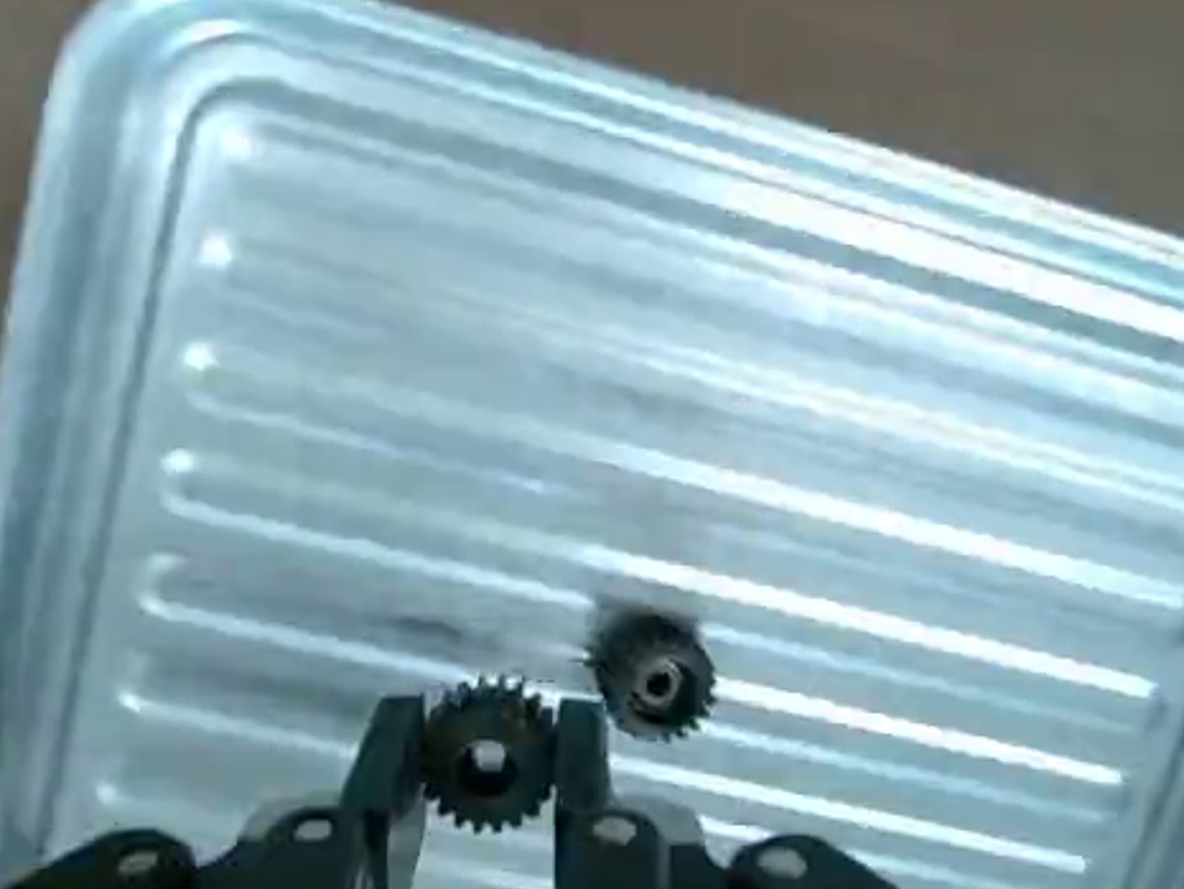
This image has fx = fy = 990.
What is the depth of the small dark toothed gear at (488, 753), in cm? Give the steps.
Physical span ≈ 2.1 cm
Edge pixels: (488, 681), (488, 829)
Span in the image = 829 − 681 = 148 px
Depth = focal length × physical span ÷ span in the image = 990 × 2.1 ÷ 148 = 14.0 cm
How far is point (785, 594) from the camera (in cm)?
19.1
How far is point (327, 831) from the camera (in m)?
0.109
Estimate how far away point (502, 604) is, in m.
0.187
